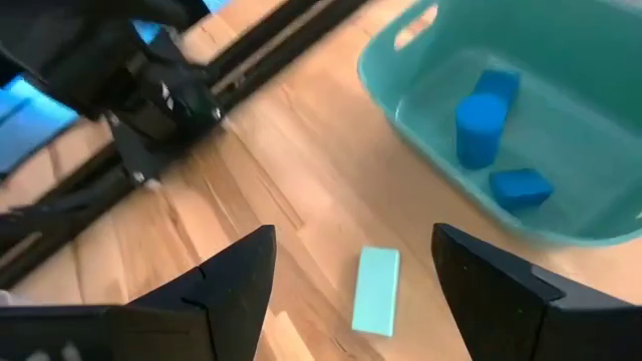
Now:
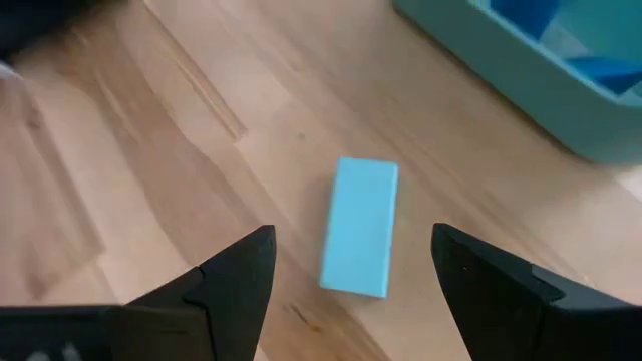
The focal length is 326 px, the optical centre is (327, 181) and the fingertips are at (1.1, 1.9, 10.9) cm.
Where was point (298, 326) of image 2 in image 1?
[340, 353]
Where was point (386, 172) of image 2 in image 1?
[392, 256]
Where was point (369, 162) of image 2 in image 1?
[381, 249]
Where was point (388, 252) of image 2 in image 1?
[393, 304]
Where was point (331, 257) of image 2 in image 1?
[358, 308]
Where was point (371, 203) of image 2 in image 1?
[382, 275]
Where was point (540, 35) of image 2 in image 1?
[485, 166]
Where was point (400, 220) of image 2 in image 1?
[402, 284]
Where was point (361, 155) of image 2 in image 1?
[378, 243]
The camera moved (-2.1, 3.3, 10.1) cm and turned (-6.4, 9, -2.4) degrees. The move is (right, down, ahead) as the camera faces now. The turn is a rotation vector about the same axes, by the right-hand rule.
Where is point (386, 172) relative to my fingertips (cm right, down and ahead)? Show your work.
Same point in image 1: (392, 256)
Lens distortion: small
With the camera's turn undone = (392, 256) rotated by (6.4, -9, 2.4) degrees = (337, 219)
Disparity in x = 337 - 386 = -49 px
Pixels from centre = 337 - 327 = 10 px
Depth = (focal length * move right - pixels from centre * move ahead) / disparity = (326 * (-2.1) - 10 * 10.1) / (-49) = (-684.6 - 101) / (-49) = -785.6 / (-49) = 16.0 cm
Right of the camera = (x - centre x) * depth / focal length = (386 - 327) * 16.0 / 326 = 2.9 cm
Down from the camera = (y - centre y) * depth / focal length = (172 - 181) * 16.0 / 326 = -0.4 cm
From the fingertips = (right, down, depth) - fingertips = (2.9, -0.4, 16.0) - (1.1, 1.9, 10.9) = (1.8, -2.3, 5.1) cm
Between the fingers? no
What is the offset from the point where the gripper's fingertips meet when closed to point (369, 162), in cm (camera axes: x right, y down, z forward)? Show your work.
Same point in image 1: (381, 249)
Lens distortion: small
With the camera's turn undone = (381, 249) rotated by (6.4, -9, 2.4) degrees = (327, 212)
Disparity in y = 212 - 162 = 50 px
Pixels from centre = 212 - 181 = 31 px
Depth = (focal length * move down - pixels from centre * move ahead) / disparity = (326 * 3.3 - 31 * 10.1) / 50 = (1075.8 - 313.1) / 50 = 762.7 / 50 = 15.3 cm
Right of the camera = (x - centre x) * depth / focal length = (369 - 327) * 15.3 / 326 = 2.0 cm
Down from the camera = (y - centre y) * depth / focal length = (162 - 181) * 15.3 / 326 = -0.9 cm
From the fingertips = (right, down, depth) - fingertips = (2.0, -0.9, 15.3) - (1.1, 1.9, 10.9) = (0.9, -2.8, 4.4) cm
Between the fingers? no
